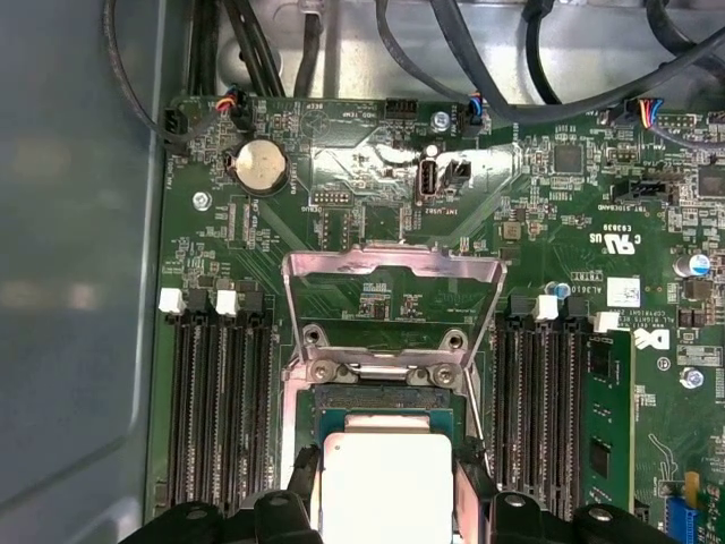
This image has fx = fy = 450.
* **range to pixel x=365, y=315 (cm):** 17.7
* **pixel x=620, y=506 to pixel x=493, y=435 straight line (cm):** 4.6
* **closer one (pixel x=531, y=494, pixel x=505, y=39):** pixel x=531, y=494
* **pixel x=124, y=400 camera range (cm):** 16.1
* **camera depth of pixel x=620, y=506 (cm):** 14.4
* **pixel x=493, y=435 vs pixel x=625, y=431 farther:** pixel x=493, y=435
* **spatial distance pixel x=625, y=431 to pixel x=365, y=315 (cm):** 9.7
